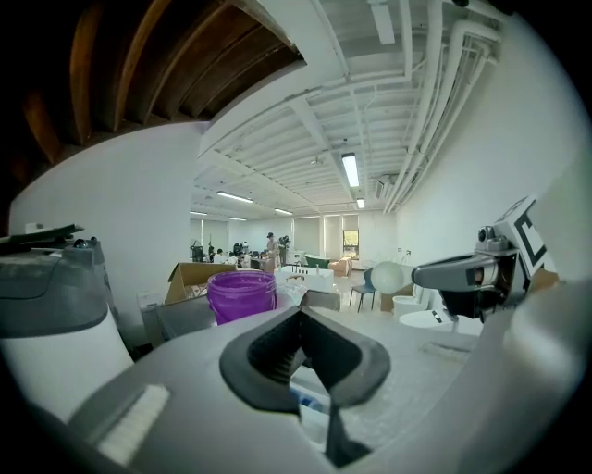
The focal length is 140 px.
Relative to the spoon at x=388, y=279, the surface at x=387, y=172 is further back by 2.38 metres.
Relative to the bucket at x=240, y=294, the surface at x=344, y=268 is further back by 4.19 metres.
Relative to the surface at x=269, y=288, the surface at x=381, y=130 is further back by 1.15 metres.
Relative to the surface at x=363, y=118, the surface at x=293, y=219 is further back by 3.62 metres.
Measured from the camera, the surface at x=178, y=149 is 1.01 metres away.
Measured point to point, the spoon at x=388, y=279 and the bucket at x=240, y=294 are 0.25 metres apart.
